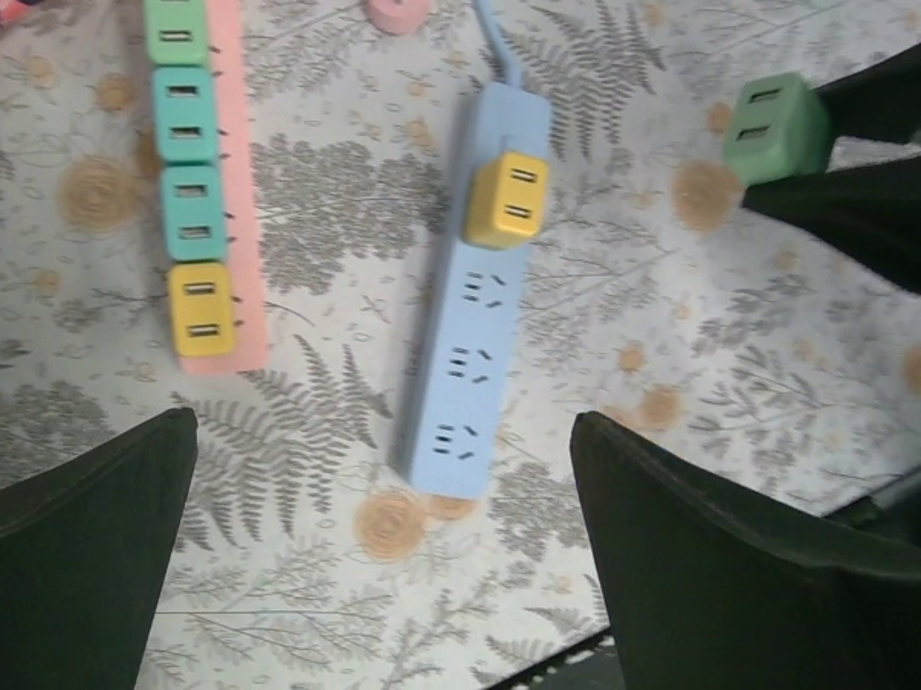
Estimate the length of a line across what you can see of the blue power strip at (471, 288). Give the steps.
Real size ≈ 4.7 cm
Edges: (435, 282), (519, 298)
Apparent size = √((519 - 435)² + (298 - 282)²) = 86 px
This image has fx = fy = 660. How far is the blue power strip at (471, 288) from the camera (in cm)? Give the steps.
Distance = focal length · real size / apparent size = 660 · 4.7 / 86 = 36.1 cm
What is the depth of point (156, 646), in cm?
34.1
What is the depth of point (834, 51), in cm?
45.8
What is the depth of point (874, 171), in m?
0.238
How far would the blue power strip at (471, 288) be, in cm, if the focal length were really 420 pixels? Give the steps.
Distance = focal length · real size / apparent size = 420 · 4.7 / 86 = 23.0 cm
